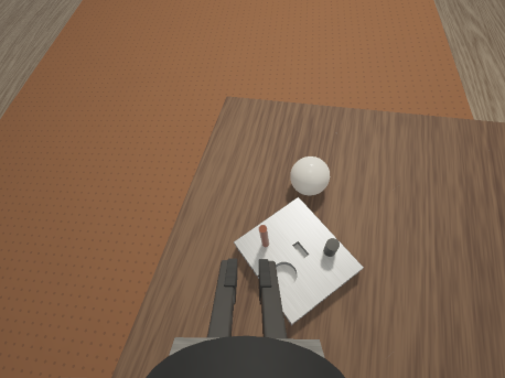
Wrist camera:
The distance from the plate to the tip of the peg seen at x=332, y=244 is 1.8 cm.
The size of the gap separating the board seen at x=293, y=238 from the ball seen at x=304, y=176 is 0.6 cm.
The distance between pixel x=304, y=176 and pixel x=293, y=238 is 6.0 cm.
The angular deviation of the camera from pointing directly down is 31°.
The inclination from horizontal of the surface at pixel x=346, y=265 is 0°.
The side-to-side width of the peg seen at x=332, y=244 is 1.1 cm.
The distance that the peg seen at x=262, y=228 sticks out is 3.8 cm.
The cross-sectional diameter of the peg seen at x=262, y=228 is 0.7 cm.
